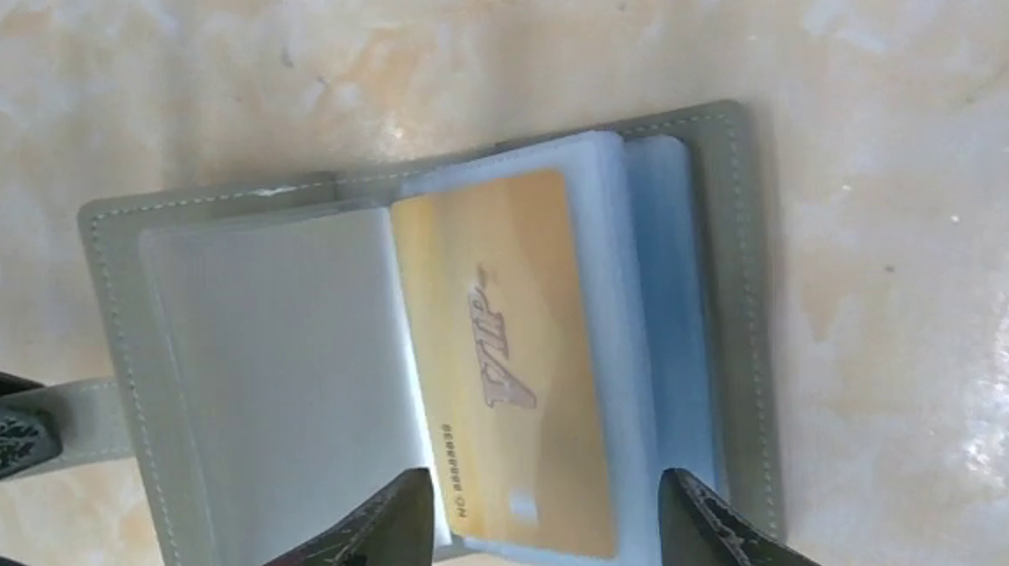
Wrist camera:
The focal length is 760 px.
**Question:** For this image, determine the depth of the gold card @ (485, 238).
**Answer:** About 16.4 centimeters from the camera.

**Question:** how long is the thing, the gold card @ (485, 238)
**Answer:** That's around 8.2 centimeters.

